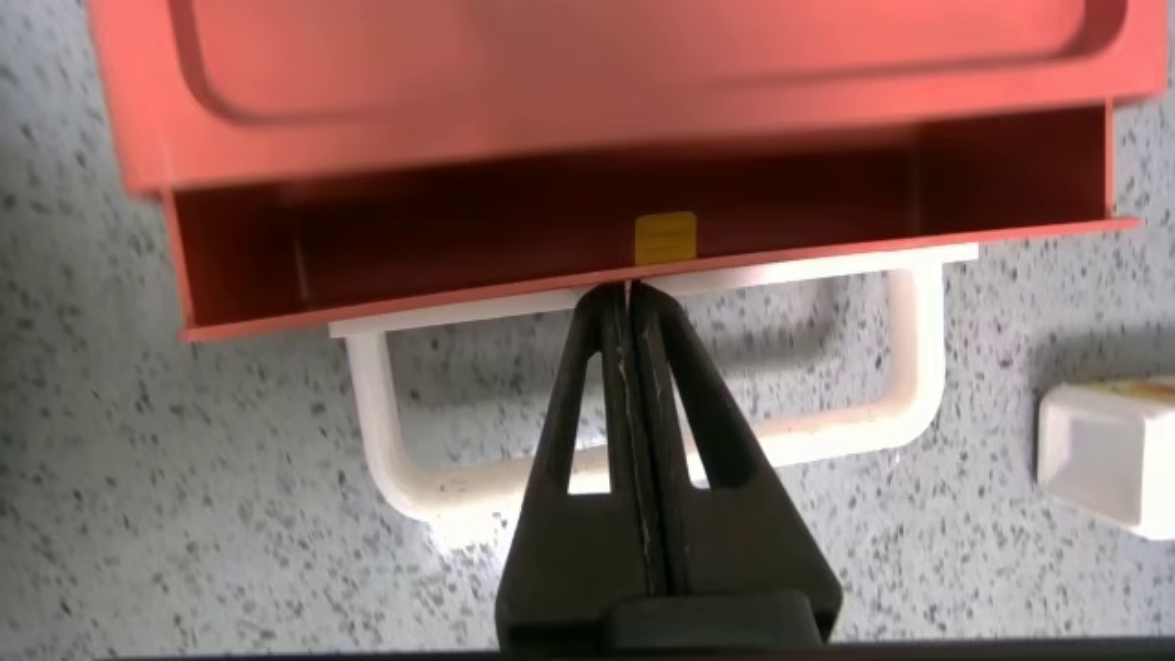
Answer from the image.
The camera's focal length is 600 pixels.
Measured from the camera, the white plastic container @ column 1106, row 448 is 7 in away.
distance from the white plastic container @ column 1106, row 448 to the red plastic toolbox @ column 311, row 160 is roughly 9 in
